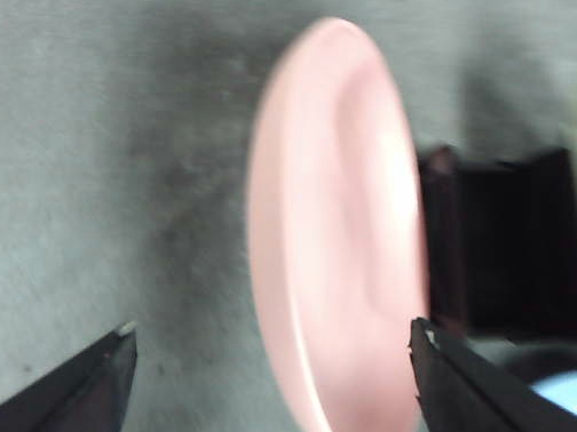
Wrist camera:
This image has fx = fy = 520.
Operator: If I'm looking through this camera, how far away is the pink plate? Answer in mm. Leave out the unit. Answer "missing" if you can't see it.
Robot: 274
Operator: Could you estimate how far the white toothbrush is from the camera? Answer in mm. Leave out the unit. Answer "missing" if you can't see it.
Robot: missing
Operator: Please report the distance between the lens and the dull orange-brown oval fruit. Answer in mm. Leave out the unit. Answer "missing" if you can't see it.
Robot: missing
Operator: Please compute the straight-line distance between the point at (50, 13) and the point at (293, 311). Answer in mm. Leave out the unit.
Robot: 267
